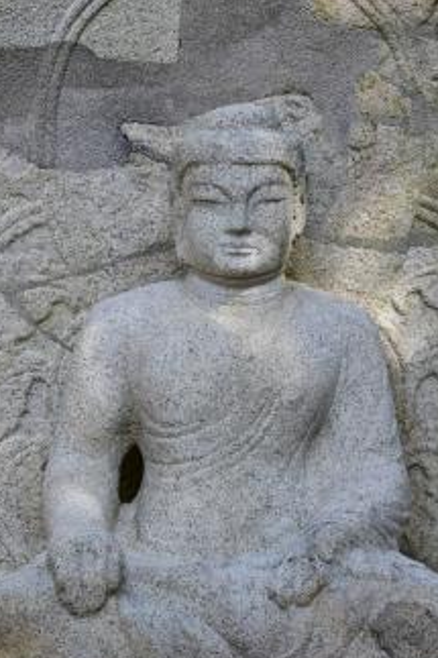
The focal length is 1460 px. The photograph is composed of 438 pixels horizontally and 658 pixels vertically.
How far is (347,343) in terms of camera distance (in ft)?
13.7

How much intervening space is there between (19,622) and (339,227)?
1.72 metres

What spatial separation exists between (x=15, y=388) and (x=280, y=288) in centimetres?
89

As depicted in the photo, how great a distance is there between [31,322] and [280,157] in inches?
37.4

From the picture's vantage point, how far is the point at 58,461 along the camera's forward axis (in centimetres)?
405

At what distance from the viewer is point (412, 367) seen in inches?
179

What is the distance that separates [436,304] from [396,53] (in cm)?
82

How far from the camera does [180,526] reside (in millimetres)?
3963

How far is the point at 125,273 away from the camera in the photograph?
4.55m

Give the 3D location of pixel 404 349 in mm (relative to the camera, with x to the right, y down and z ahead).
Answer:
(578, 64, 4546)

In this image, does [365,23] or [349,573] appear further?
[365,23]

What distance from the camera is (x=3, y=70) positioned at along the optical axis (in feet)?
15.2

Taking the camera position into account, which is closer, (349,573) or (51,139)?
(349,573)

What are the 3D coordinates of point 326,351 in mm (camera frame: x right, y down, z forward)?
(306, 63, 4126)

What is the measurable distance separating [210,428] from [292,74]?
130 cm

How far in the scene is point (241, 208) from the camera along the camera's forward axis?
4141 mm

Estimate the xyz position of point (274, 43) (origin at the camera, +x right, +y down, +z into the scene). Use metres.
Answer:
(0.18, -0.92, 4.69)

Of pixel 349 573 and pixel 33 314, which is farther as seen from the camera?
pixel 33 314

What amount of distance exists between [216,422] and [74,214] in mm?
927

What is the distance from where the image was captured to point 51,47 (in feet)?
15.1

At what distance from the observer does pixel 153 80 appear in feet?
15.3
